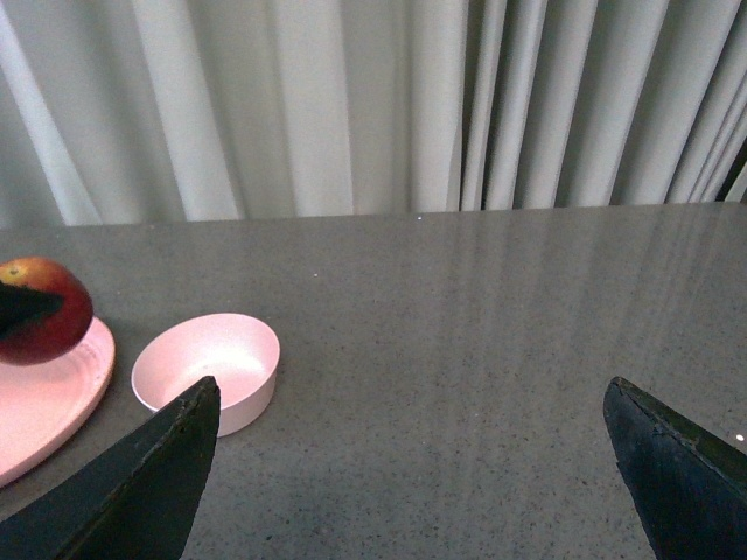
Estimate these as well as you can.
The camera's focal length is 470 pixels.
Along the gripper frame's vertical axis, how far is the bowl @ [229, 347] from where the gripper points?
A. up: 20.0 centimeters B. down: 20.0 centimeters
B
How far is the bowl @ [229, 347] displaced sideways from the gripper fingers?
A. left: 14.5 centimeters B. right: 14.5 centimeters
A
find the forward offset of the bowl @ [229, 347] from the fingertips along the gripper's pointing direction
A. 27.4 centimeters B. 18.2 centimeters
A
